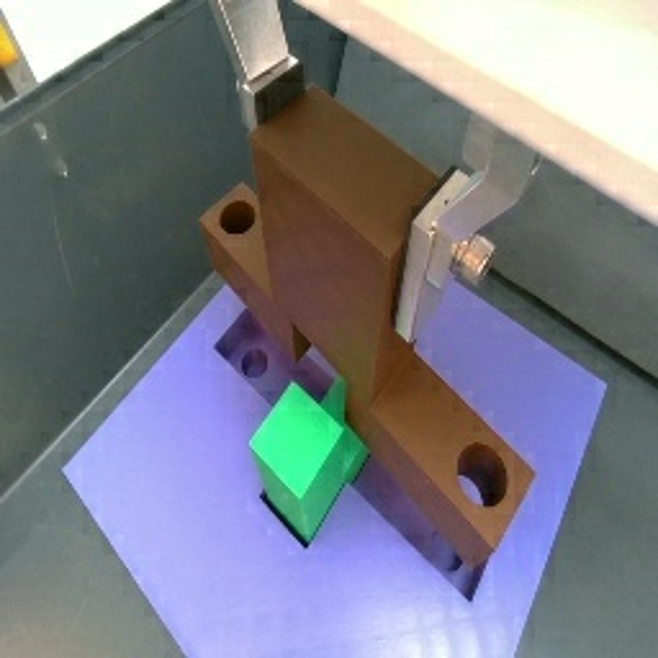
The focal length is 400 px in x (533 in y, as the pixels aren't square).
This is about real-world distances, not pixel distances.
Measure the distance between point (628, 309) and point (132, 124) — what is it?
14.83 inches

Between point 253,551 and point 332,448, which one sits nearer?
point 332,448

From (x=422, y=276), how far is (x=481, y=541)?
0.278 feet

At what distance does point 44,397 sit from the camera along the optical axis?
282 mm

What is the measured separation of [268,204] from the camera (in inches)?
5.75

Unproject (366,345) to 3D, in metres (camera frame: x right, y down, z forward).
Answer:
(0.016, 0.005, 0.144)

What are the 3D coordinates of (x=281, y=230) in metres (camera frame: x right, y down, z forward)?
(-0.015, -0.027, 0.148)

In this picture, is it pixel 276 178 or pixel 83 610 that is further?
pixel 83 610

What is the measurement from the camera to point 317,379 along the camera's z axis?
0.264 m

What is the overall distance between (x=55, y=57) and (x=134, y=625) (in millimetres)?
292

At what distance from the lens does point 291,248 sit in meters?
0.149

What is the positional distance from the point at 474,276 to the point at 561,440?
16.2 cm

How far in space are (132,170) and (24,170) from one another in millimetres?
66

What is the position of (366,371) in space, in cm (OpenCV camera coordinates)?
(1.7, 1.2, 15.4)

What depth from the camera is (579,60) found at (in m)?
0.061

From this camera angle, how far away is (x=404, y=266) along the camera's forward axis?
0.120 meters

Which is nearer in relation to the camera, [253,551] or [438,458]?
[438,458]

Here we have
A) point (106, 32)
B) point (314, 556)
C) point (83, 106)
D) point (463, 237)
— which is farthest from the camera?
point (106, 32)

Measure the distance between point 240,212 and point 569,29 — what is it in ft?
0.607

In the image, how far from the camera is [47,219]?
0.257 metres

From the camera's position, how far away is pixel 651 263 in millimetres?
288

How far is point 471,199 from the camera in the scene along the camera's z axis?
0.097 metres

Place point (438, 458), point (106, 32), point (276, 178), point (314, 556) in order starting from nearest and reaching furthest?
point (276, 178) → point (438, 458) → point (314, 556) → point (106, 32)
